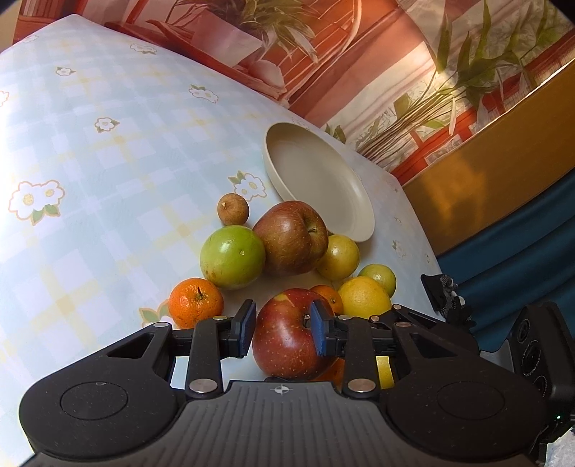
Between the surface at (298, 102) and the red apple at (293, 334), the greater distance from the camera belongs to the surface at (298, 102).
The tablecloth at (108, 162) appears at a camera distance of 181 mm.
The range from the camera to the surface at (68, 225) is 140 mm.
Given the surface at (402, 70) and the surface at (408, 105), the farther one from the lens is the surface at (408, 105).
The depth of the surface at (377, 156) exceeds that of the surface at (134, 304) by 580 mm.
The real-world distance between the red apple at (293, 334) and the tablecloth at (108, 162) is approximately 192 mm.
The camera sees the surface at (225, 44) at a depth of 412 mm.
